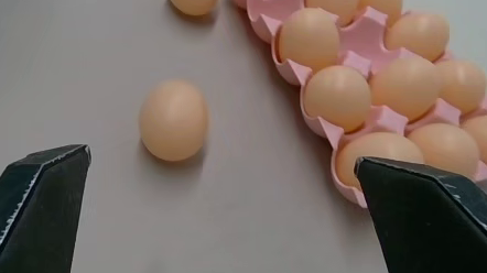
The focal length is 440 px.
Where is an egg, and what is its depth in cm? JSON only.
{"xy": [174, 116], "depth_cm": 22.7}
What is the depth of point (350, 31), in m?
0.319
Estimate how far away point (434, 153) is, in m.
0.240
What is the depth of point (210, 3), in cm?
31.7
